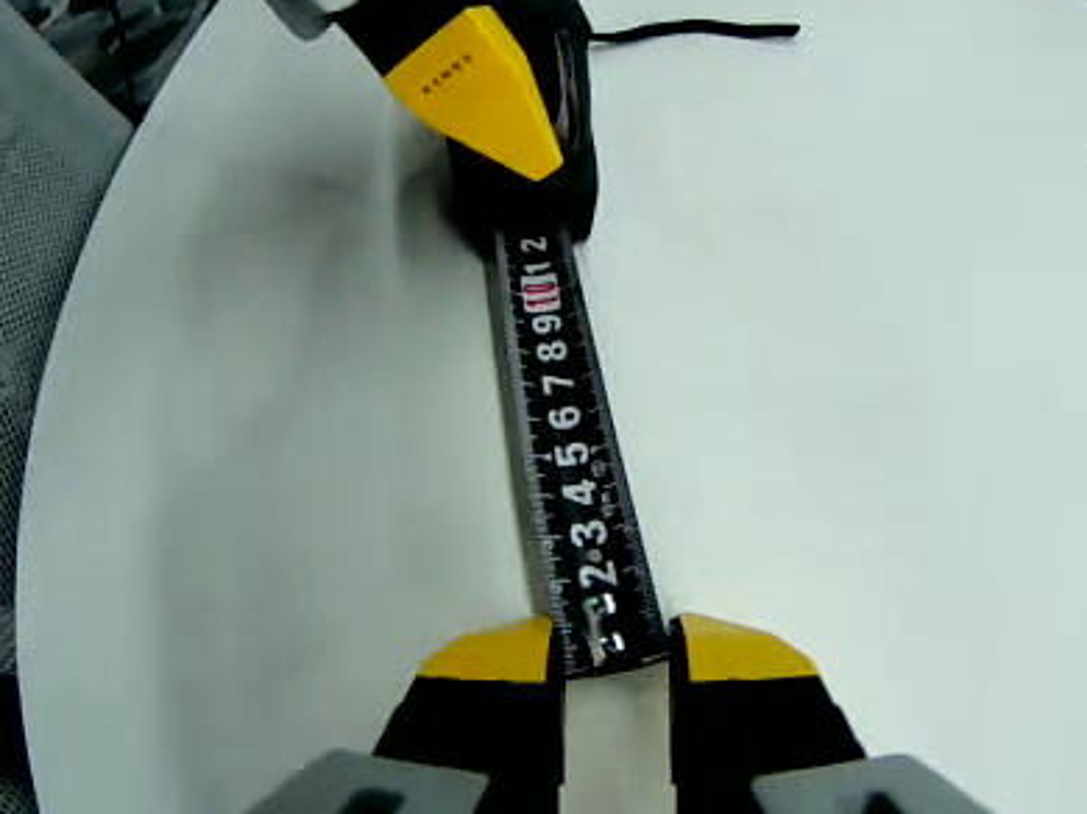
Would you mind estimating how wide the tape measure at 595,575 is? Use cm.
2.4 cm.
